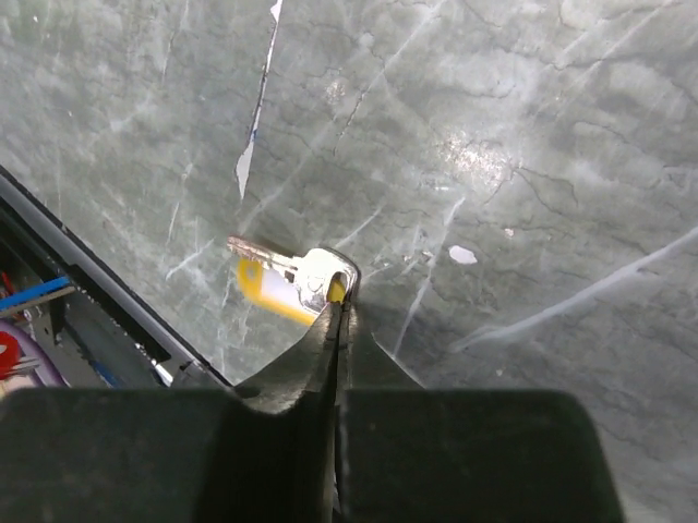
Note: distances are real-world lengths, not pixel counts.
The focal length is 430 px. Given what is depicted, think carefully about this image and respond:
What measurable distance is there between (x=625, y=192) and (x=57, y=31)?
0.245 m

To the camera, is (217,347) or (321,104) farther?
(217,347)

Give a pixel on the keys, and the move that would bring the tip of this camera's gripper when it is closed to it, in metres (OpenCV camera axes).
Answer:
[292, 274], offset (-0.019, -0.013, 0.011)

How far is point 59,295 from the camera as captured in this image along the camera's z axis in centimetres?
30.5

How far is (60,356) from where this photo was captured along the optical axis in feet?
1.143

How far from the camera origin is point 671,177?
90mm

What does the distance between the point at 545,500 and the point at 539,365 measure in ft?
0.332

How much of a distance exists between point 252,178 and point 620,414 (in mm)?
139

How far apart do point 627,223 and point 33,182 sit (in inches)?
12.88

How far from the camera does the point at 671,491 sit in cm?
11.2

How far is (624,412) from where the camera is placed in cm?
11.2

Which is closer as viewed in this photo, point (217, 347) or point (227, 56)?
point (227, 56)

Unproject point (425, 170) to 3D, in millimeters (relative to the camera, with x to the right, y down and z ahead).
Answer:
(19, -25, 120)

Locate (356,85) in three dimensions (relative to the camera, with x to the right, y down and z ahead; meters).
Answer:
(0.000, -0.050, 0.123)

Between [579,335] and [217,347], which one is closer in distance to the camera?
[579,335]

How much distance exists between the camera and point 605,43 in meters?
0.088

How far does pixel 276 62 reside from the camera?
136mm

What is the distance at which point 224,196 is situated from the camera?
17.3cm
